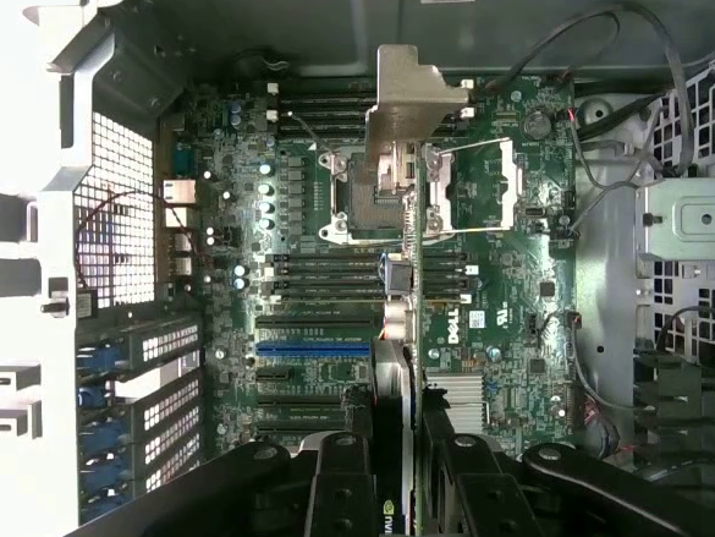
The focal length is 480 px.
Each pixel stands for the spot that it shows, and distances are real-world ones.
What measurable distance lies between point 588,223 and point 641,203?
0.299 ft

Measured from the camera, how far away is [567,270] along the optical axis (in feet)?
1.176

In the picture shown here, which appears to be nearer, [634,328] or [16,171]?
[634,328]

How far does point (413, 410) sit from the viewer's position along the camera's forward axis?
0.140 m

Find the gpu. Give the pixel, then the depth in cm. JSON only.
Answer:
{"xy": [394, 362], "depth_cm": 14.6}

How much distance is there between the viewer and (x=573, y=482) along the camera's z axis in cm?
9.2

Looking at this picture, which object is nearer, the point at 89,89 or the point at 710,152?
the point at 89,89

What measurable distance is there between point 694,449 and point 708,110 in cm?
21.4

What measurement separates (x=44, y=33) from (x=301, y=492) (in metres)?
0.247

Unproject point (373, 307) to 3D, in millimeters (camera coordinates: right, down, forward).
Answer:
(12, 30, 366)

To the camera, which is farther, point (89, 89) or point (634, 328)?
point (634, 328)

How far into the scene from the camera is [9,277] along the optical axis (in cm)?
37.1

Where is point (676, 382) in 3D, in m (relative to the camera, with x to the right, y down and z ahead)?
(0.195, 0.070, 0.287)

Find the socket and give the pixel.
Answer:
(372, 191)

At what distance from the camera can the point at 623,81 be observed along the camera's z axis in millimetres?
368

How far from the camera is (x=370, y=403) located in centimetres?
14.2

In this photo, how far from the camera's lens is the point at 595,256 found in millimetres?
374

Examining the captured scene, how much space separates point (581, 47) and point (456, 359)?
23.6 cm

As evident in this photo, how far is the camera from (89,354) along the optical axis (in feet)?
0.833
